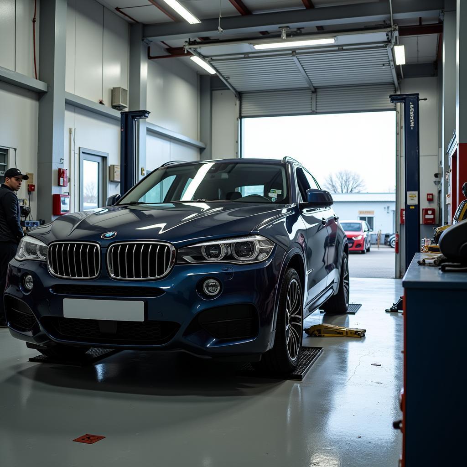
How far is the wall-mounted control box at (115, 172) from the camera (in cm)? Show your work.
Edges: (114, 164), (114, 182)
Real size across the view ~ 35.1 cm
Size in the image = 182 - 164 = 18 px
Focal length ~ 550 px
Depth = focal length * real size / size in the image = 550 * 35.1 / 18 = 1072.5 cm
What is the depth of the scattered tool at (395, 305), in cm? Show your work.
Edges: (385, 312), (403, 296)
Real size across the view ~ 27.5 cm
Size in the image = sqrt((403 - 385)**2 + (312 - 296)**2) = 24 px
Depth = focal length * real size / size in the image = 550 * 27.5 / 24 = 630.2 cm
